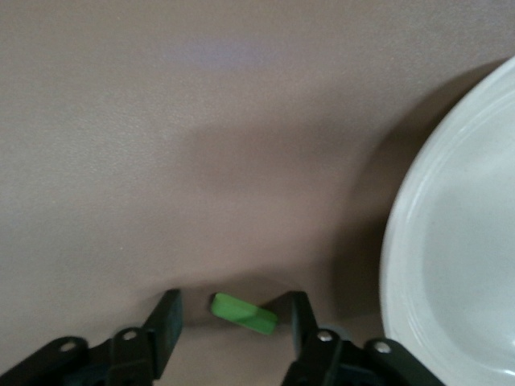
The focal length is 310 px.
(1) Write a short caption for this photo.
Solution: Gripper reaching for a small object
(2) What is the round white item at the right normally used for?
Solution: Holding or serving food
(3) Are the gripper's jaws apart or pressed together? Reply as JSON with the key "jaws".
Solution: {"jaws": "apart"}
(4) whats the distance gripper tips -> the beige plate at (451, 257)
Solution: 10.7 cm
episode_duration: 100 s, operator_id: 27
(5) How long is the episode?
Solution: The episode is 100 s long.
